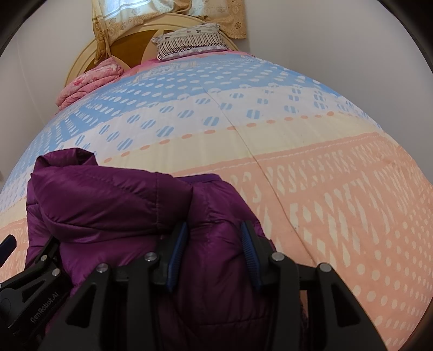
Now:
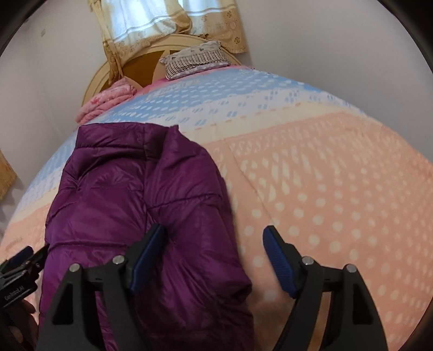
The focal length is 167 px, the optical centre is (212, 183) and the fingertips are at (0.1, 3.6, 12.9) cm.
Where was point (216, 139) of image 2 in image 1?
[242, 156]
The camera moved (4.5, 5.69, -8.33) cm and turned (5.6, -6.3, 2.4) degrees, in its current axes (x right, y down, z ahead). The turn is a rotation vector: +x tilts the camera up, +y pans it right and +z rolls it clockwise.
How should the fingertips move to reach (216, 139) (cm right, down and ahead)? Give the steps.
In image 1: (242, 156)
Lens distortion: small
With the camera's turn undone = (242, 156) rotated by (-5.6, 6.3, -2.4) degrees = (260, 170)
Shift in x = 260 - 216 = 44 px
Pixels from centre = 260 - 212 = 48 px
Depth = (focal length · move right - pixels from centre · move ahead) / shift = (167 · 4.5 - 48 · (-8.33)) / 44 = (751.5 - (-399.84)) / 44 = 1151.34 / 44 = 26.2 cm
Right of the camera ≈ 0.7 cm
Down from the camera ≈ -7.1 cm
Offset = (right, down, depth) - fingertips = (0.7, -7.1, 26.2) - (0.1, 3.6, 12.9) = (0.6, -10.7, 13.3) cm
If I closed now, would that point be between the fingertips? no
